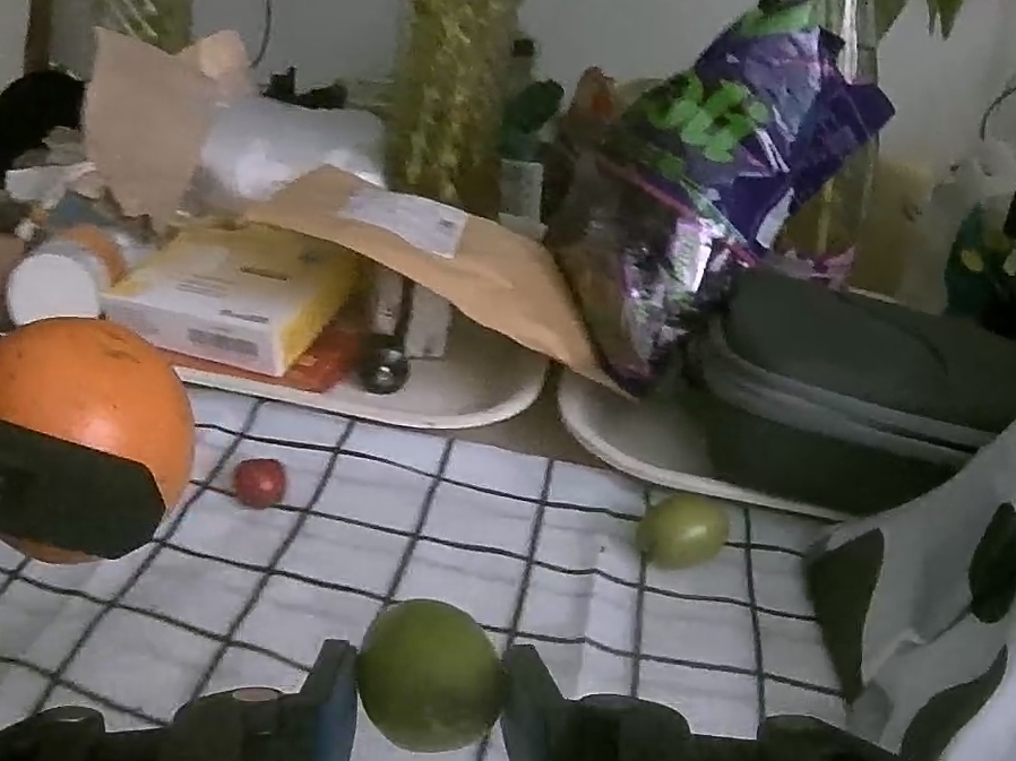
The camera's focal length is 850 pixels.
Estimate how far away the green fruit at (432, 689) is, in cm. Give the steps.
Physical size ≈ 2.6 cm
Opposite edges: (411, 601), (448, 751)
Apparent size = √((448 − 411)² + (751 − 601)²) = 154 px
Depth = focal length × physical size / apparent size = 850 × 2.6 / 154 = 14.4 cm
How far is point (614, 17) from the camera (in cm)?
86.1
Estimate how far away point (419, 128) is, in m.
0.484
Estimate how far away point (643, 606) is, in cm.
31.5
